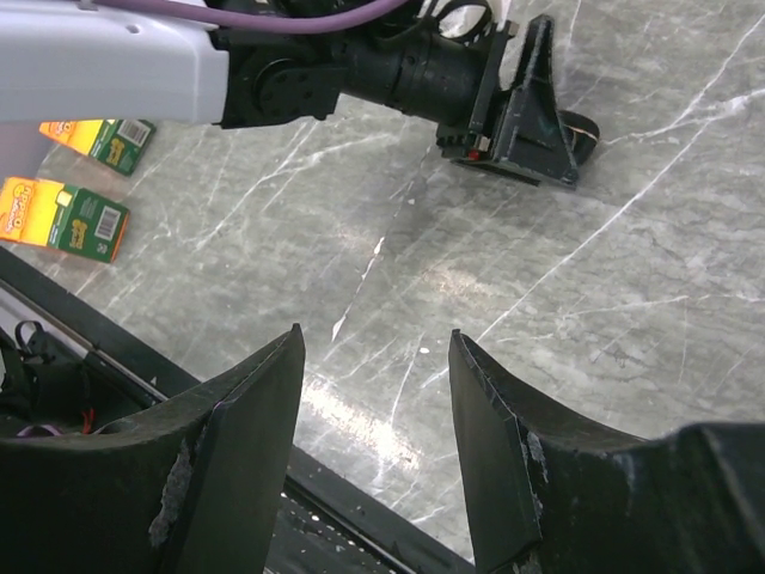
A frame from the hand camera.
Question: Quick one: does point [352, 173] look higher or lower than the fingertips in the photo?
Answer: higher

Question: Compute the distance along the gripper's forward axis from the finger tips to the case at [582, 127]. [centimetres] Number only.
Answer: 27.6

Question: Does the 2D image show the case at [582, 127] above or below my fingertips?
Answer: above

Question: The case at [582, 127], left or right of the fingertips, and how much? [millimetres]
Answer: right by 165

